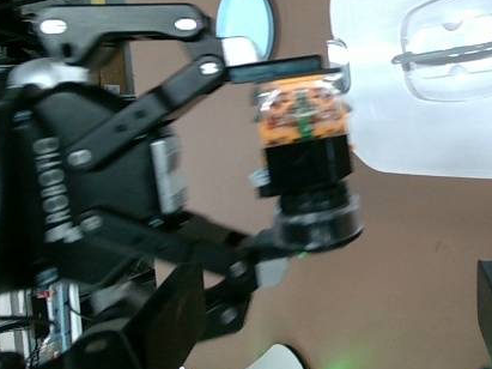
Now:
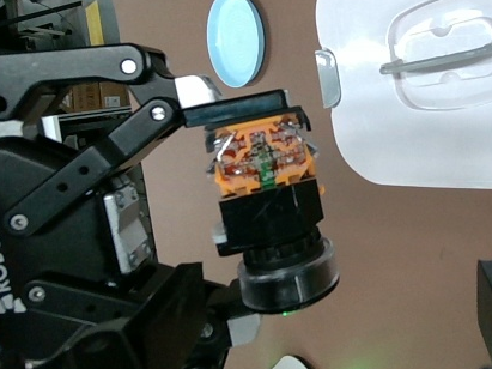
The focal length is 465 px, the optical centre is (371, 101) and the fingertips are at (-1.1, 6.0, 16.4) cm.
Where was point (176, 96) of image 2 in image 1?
[223, 55]
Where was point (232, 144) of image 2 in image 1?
[277, 97]
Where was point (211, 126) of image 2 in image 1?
[257, 80]
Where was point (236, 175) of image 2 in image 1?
[279, 125]
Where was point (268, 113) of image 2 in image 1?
[309, 72]
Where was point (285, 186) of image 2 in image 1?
[321, 139]
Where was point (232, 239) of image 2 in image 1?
[273, 181]
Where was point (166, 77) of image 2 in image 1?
[216, 37]
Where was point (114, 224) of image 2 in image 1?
[159, 168]
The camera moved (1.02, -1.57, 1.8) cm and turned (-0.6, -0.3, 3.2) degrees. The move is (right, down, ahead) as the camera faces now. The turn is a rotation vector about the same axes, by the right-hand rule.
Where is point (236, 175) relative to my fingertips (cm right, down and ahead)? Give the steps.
In image 1: (279, 125)
Lens distortion: small
With the camera's turn undone = (279, 125) rotated by (0.6, 0.3, -3.2) degrees = (283, 125)
Parallax in y = 125 - 175 = -50 px
Pixels from centre = 125 - 101 = 24 px
Depth = (focal length · move down - pixels from centre · move ahead) / parallax = (465 · (-1.57) - 24 · 1.8) / (-50) = (-730.05 - 43.2) / (-50) = -773.25 / (-50) = 15.5 cm
Right of the camera = (x - centre x) · depth / focal length = (236 - 371) · 15.5 / 465 = -4.5 cm
Down from the camera = (y - centre y) · depth / focal length = (175 - 101) · 15.5 / 465 = 2.5 cm
Offset = (right, down, depth) - fingertips = (-4.5, 2.5, 15.5) - (-1.1, 6.0, 16.4) = (-3.4, -3.5, -0.9) cm
Between the fingers? no
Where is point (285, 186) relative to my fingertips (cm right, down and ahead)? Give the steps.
In image 1: (321, 139)
Lens distortion: small
With the camera's turn undone = (321, 139) rotated by (0.6, 0.3, -3.2) degrees = (326, 137)
Parallax in y = 137 - 186 = -49 px
Pixels from centre = 137 - 101 = 36 px
Depth = (focal length · move down - pixels from centre · move ahead) / parallax = (465 · (-1.57) - 36 · 1.8) / (-49) = (-730.05 - 64.8) / (-49) = -794.85 / (-49) = 16.2 cm
Right of the camera = (x - centre x) · depth / focal length = (285 - 371) · 16.2 / 465 = -3.0 cm
Down from the camera = (y - centre y) · depth / focal length = (186 - 101) · 16.2 / 465 = 3.0 cm
Offset = (right, down, depth) - fingertips = (-3.0, 3.0, 16.2) - (-1.1, 6.0, 16.4) = (-1.9, -3.0, -0.2) cm
Between the fingers? no
